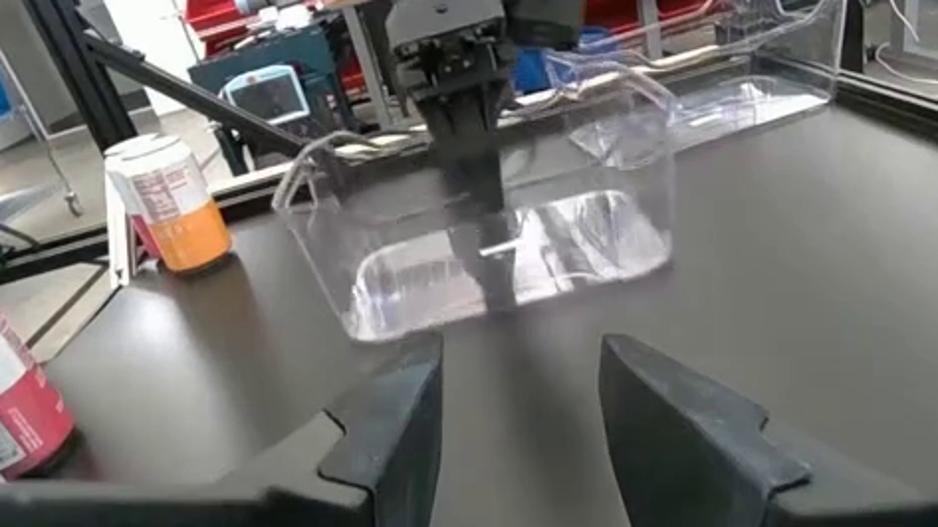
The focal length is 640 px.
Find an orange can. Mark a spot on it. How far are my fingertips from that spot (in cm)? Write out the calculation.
Where the fingertips would meet: pixel (523, 353), depth ≈ 10.9 cm
Orange can: pixel (157, 165), depth ≈ 57.4 cm
Ahead = object depth − fingertip depth = 57.4 − 10.9 = 46.5 cm
Right of the fingertips ≈ -28.3 cm
Down from the fingertips ≈ -8.9 cm
Distance = √(ahead² + right² + down²) = √(46.5² + (-28.3)² + (-8.9)²) = 55.2 cm
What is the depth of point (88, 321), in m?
0.58
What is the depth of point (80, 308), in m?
0.62
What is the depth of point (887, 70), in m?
2.69
